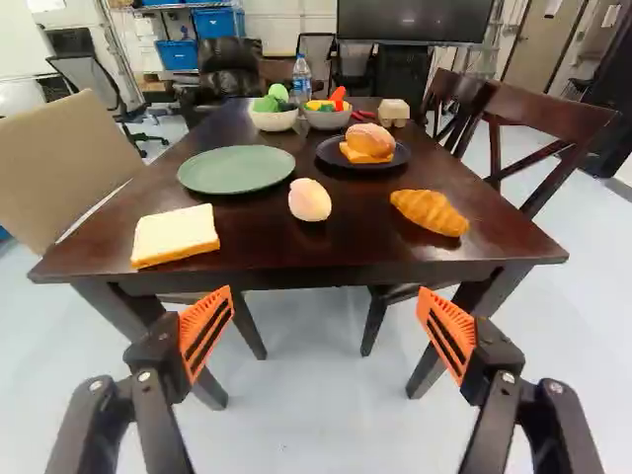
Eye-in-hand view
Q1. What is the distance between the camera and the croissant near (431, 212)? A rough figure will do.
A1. around 37 centimetres

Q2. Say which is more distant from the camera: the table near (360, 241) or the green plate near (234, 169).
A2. the green plate

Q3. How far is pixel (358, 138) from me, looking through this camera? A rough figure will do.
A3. around 56 centimetres

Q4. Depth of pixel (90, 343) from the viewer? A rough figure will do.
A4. around 94 centimetres

